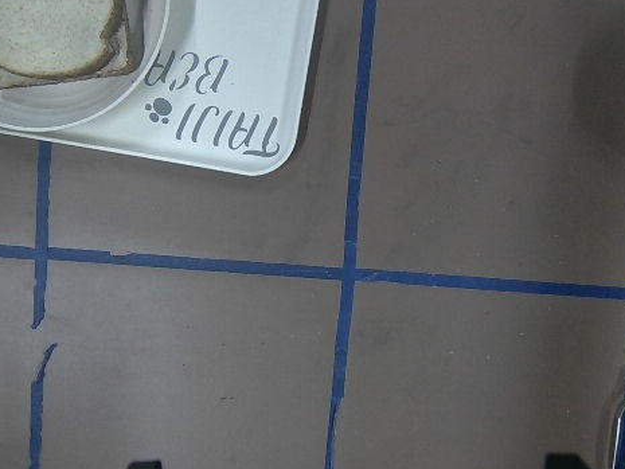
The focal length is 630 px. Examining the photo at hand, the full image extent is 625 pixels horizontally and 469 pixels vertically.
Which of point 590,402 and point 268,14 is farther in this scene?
point 590,402

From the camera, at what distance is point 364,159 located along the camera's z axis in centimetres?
49.0

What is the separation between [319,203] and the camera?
1.617 feet

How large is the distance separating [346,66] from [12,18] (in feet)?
0.79

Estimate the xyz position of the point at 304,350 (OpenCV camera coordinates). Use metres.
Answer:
(-0.007, 0.094, 0.504)

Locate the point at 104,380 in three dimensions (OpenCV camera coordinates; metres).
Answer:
(-0.169, 0.119, 0.502)

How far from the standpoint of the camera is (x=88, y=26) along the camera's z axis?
1.449ft

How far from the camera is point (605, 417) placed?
1.675ft

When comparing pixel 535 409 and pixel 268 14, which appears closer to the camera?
pixel 268 14

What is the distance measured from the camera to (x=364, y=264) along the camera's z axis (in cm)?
49.8

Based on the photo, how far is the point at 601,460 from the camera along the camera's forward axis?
51.4 cm

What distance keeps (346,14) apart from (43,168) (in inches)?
10.39

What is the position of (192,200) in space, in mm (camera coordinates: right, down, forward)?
(-94, -26, 492)

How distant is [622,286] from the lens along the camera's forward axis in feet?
1.64

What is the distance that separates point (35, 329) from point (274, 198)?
21.9 cm

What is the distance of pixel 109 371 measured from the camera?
1.644 ft

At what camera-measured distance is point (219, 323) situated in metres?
0.50

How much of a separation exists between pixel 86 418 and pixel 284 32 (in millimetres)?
345

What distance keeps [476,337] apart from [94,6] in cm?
38.0

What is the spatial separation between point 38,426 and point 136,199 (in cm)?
20.3
